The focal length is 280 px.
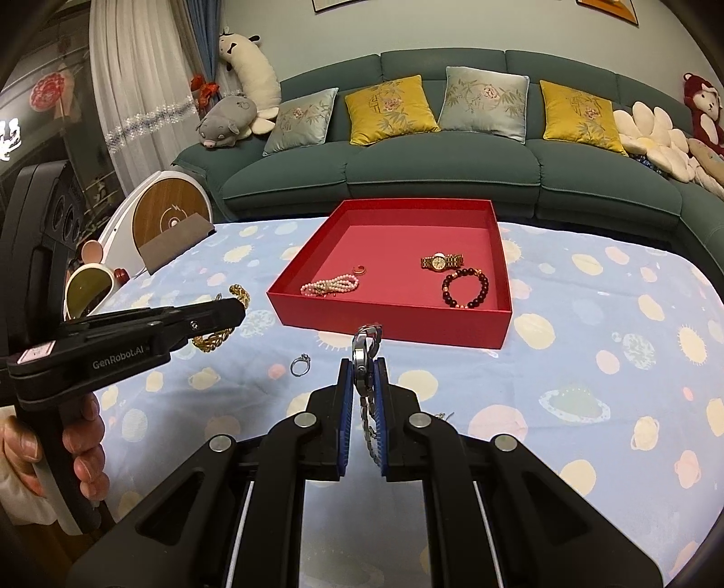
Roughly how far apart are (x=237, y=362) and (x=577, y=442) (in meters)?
0.34

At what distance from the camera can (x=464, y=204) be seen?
15.17 inches

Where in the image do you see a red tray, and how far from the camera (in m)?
[389, 328], 0.258 m

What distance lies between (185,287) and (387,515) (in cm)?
47.2

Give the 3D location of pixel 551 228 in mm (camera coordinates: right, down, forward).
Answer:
(751, -257, 896)

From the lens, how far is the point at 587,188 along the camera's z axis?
643mm

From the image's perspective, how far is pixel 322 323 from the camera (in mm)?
286

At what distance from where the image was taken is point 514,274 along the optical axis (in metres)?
0.31

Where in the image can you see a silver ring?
(300, 364)

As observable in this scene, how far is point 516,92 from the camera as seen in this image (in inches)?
34.17

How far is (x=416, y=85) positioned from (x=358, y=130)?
1.332 ft

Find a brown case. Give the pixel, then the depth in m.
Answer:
(174,247), 0.573 m

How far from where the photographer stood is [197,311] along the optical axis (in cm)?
13.8

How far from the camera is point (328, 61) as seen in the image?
1.32 m

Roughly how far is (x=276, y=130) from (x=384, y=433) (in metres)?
1.67

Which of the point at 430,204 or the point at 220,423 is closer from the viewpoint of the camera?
the point at 220,423

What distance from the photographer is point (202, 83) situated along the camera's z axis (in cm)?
121.6

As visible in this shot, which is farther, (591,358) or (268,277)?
(268,277)

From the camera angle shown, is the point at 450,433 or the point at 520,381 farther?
the point at 520,381

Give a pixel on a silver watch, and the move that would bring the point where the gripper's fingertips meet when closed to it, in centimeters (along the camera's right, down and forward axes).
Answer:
[363, 351], offset (0.0, -1.1, -0.8)

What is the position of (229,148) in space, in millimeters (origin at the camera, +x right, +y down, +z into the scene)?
(-721, -791, 1242)
